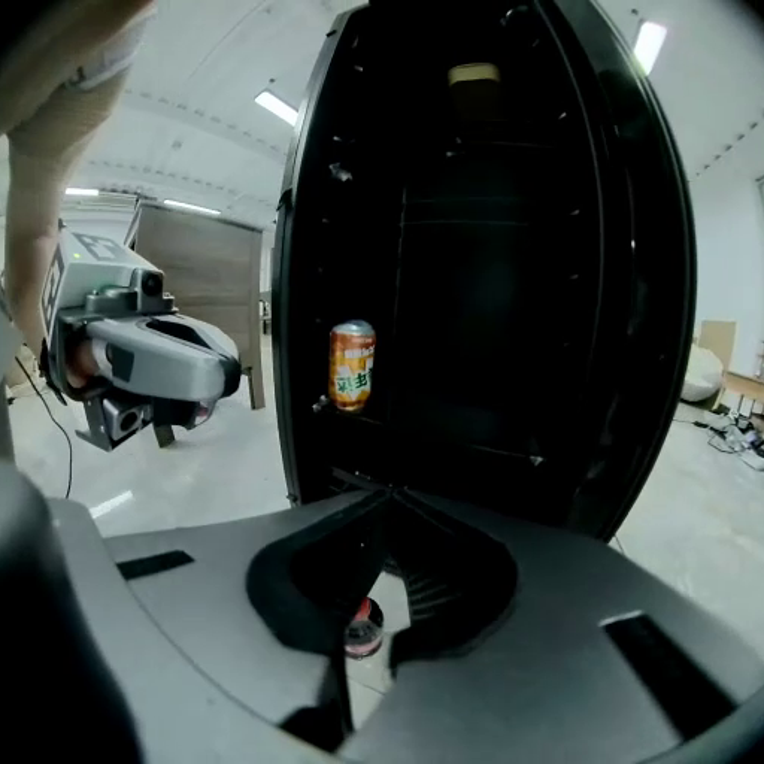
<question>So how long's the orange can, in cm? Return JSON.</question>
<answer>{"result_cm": 12.4}</answer>
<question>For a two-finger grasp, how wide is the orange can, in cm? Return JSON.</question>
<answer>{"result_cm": 5.9}</answer>
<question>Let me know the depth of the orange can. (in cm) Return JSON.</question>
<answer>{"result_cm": 28.5}</answer>
